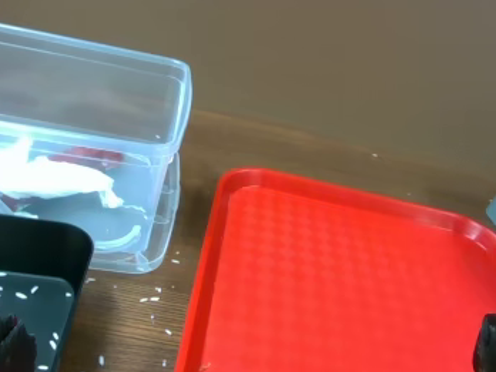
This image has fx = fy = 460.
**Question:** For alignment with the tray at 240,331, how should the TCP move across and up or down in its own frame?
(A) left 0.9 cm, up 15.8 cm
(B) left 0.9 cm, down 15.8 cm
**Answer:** (B)

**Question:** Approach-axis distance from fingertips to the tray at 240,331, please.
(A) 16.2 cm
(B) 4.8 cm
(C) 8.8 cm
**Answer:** (A)

